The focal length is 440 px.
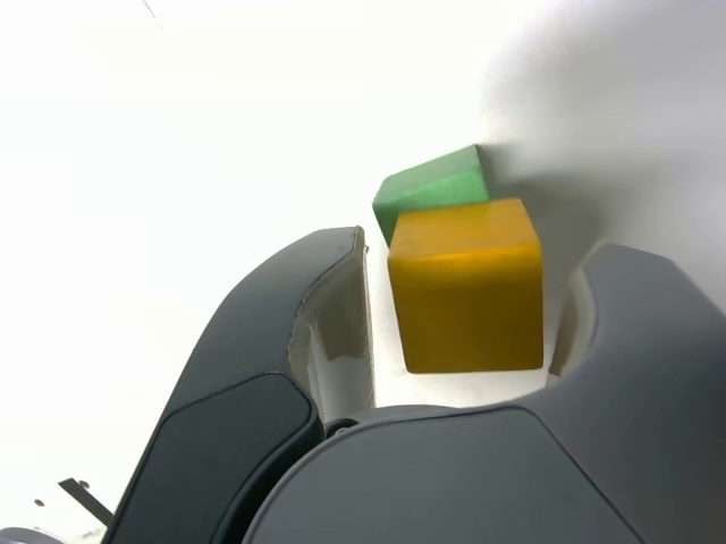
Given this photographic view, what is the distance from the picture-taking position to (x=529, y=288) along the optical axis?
113 mm

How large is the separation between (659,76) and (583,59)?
0.089 feet

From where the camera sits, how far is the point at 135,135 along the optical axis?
0.203 metres

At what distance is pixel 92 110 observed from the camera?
20.1 centimetres

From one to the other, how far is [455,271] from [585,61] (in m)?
0.104

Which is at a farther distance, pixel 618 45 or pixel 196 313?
pixel 196 313

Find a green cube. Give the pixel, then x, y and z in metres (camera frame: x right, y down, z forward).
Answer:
(435,193), at (0.026, -0.027, 0.151)

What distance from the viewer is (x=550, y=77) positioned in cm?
16.3

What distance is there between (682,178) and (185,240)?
22.1 centimetres

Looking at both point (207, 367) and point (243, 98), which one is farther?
point (243, 98)

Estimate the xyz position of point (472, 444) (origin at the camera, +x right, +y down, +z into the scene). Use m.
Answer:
(0.015, 0.022, 0.057)

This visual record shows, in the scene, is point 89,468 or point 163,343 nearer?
point 163,343

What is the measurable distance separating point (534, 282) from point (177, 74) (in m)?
0.168

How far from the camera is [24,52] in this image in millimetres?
195

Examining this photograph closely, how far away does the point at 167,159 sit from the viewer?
0.206 metres

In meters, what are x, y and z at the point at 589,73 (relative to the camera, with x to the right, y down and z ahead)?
(0.084, -0.073, 0.160)

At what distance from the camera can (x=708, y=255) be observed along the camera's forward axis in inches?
7.11

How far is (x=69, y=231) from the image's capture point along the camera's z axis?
23.5 centimetres

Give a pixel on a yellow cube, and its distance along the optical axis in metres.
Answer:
(465, 290), 0.116 metres
